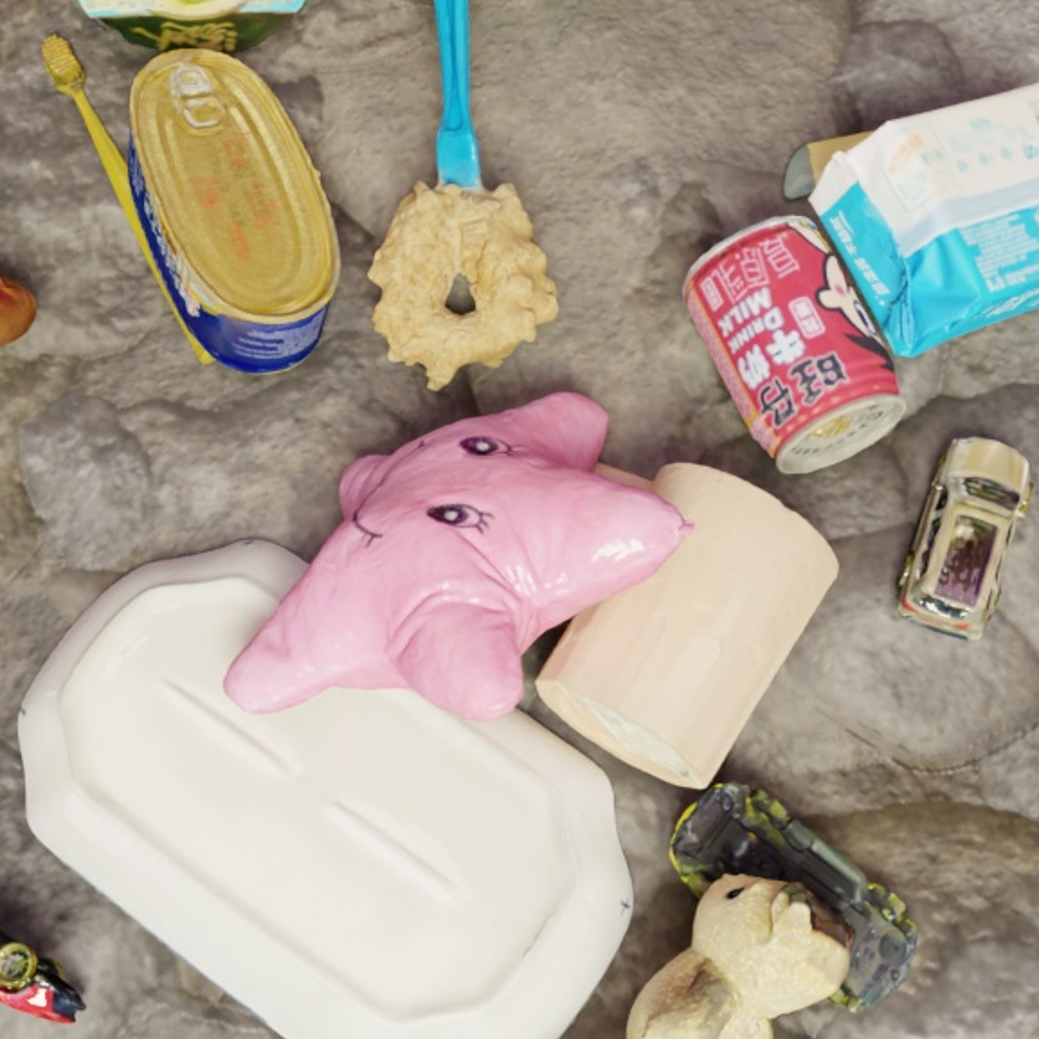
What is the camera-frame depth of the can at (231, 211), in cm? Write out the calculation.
Edge pixels: (172, 50), (293, 366)
Physical size across the line of sight ≈ 15.1 cm
Size in the image = √((293 - 172)² + (366 - 50)²) = 338 px
Focal length ≈ 1650 px
Depth = focal length · physical size / size in the image = 1650 · 15.1 / 338 = 73.7 cm
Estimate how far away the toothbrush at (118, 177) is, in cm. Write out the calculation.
Edge pixels: (47, 36), (211, 363)
Physical size across the line of sight ≈ 17.1 cm
Size in the image = √((211 - 47)² + (363 - 36)²) = 366 px
Depth = focal length · physical size / size in the image = 1650 · 17.1 / 366 = 77.1 cm
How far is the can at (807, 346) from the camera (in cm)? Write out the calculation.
Edge pixels: (734, 233), (856, 453)
Physical size across the line of sight ≈ 10.8 cm
Size in the image = √((856 - 734)² + (453 - 233)²) = 252 px
Depth = focal length · physical size / size in the image = 1650 · 10.8 / 252 = 70.7 cm
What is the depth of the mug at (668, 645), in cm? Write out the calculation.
Edge pixels: (742, 479), (588, 739)
Physical size across the line of sight ≈ 12.3 cm
Size in the image = √((742 - 588)² + (739 - 479)²) = 302 px
Depth = focal length · physical size / size in the image = 1650 · 12.3 / 302 = 67.2 cm
